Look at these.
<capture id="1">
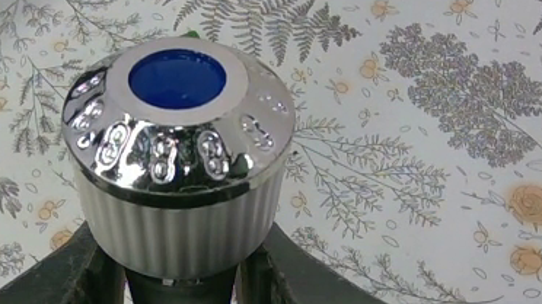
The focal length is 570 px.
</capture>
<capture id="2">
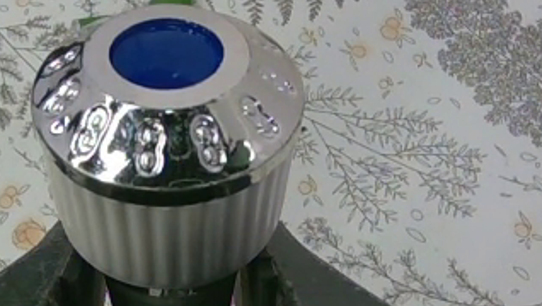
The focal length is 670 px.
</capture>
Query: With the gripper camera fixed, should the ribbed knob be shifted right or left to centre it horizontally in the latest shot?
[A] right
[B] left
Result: A
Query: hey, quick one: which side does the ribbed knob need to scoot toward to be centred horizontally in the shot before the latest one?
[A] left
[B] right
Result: B
